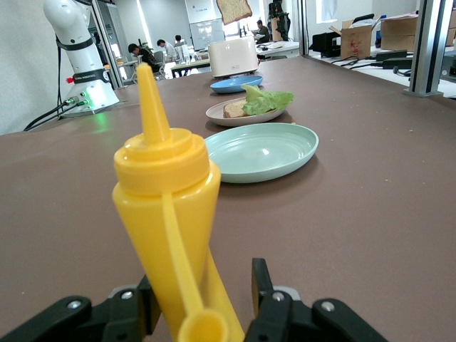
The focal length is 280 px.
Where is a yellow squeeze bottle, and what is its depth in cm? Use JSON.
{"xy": [165, 192], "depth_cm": 9.9}
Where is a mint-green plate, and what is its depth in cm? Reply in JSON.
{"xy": [258, 152], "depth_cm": 44.6}
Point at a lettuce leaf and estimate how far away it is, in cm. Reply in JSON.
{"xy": [261, 101], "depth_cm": 59.8}
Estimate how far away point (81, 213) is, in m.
0.375
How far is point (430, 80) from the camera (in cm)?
57.9
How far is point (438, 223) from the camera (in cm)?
24.9
